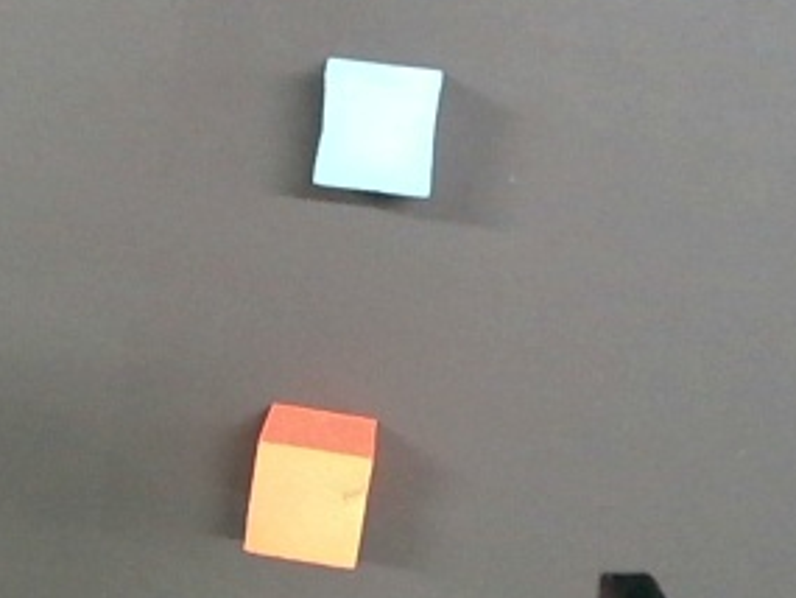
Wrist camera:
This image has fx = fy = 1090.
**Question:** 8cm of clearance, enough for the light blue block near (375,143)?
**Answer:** yes

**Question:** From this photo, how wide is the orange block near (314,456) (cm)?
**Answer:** 6.0cm

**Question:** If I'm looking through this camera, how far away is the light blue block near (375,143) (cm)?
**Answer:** 53.7cm

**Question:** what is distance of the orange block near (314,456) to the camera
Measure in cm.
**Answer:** 56.1cm

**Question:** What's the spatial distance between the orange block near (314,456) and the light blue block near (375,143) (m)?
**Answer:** 0.165m

